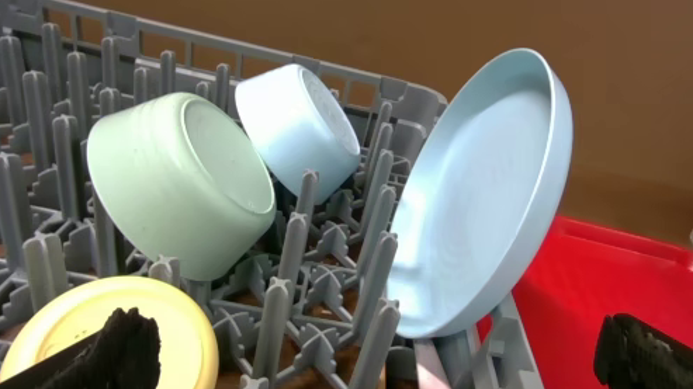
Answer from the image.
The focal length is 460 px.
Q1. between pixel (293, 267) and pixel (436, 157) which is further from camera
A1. pixel (436, 157)

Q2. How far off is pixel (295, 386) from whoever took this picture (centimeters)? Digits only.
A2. 27.5

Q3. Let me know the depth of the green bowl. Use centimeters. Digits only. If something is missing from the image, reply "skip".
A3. 23.6

